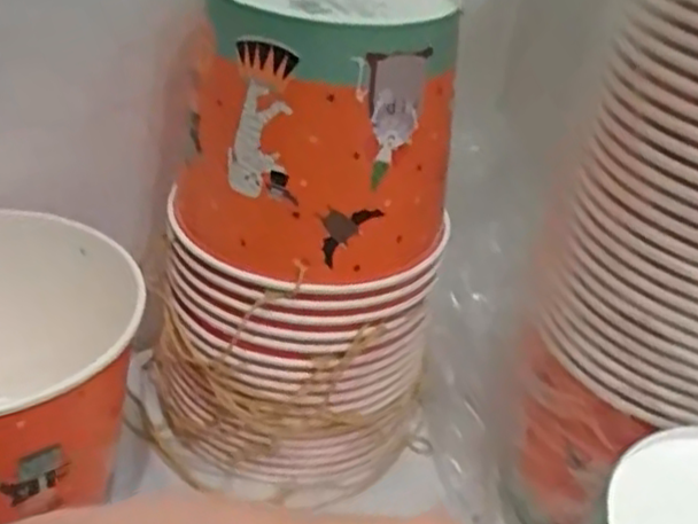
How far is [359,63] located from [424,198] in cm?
9.3

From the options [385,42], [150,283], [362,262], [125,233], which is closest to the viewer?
[385,42]

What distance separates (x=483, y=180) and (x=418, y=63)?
0.246 meters

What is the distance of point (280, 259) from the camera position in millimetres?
408

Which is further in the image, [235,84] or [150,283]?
[150,283]

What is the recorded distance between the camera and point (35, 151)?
49.4cm

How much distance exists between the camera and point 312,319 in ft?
1.394

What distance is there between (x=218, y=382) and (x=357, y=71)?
19.3cm

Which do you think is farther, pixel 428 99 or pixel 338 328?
pixel 338 328

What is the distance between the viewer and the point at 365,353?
44.2 cm

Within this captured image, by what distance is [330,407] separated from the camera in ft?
1.515

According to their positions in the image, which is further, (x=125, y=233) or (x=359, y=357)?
(x=125, y=233)

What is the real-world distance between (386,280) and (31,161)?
0.789ft

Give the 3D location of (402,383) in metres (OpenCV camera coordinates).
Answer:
(0.031, 0.071, 0.485)

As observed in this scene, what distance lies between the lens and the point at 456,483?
1.640 ft

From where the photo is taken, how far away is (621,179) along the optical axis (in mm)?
354

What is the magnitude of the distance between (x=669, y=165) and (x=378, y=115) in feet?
0.413

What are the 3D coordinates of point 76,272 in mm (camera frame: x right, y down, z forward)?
(-160, 6, 471)

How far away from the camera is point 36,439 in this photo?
36.0 cm

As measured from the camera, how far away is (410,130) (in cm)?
39.3

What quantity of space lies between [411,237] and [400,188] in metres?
0.036

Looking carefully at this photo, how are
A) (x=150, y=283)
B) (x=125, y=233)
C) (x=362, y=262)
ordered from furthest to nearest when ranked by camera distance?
(x=125, y=233) → (x=150, y=283) → (x=362, y=262)

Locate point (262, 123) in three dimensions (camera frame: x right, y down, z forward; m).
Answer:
(-0.041, -0.065, 0.380)
